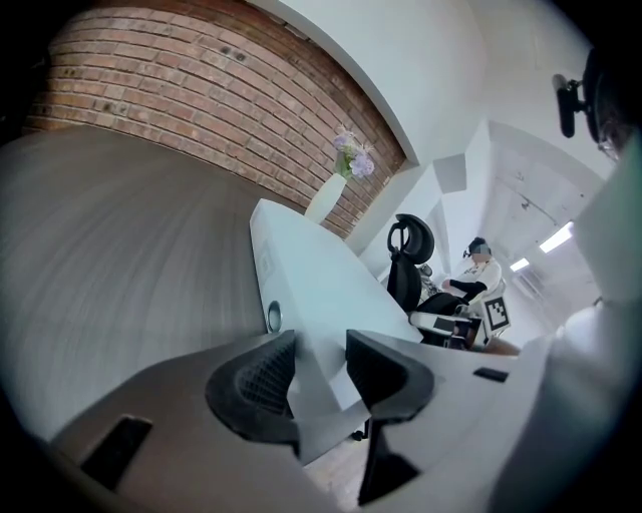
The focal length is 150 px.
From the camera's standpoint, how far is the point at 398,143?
79.6 centimetres

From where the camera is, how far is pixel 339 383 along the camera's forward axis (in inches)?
3.83

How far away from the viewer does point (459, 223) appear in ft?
5.533

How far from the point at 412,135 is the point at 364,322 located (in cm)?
103.0

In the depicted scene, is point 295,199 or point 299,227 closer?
point 299,227

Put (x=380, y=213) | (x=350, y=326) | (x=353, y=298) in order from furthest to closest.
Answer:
(x=380, y=213) > (x=353, y=298) > (x=350, y=326)

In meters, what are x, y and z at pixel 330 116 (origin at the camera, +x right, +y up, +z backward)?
(0.046, 0.668, -0.574)

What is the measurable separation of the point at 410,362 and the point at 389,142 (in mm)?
1117

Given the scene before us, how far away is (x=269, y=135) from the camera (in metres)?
0.539

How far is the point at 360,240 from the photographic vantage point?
1051mm

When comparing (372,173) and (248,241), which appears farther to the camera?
(372,173)

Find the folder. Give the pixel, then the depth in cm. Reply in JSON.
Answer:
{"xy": [310, 270], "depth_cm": 17.0}

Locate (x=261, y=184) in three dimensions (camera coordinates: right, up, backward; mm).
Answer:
(-286, 341, -662)

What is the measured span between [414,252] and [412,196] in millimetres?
630

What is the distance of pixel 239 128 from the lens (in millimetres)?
468

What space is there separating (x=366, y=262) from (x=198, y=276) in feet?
3.472

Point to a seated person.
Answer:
(472,277)

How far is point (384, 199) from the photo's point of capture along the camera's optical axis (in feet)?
3.188

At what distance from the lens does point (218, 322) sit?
0.392 ft
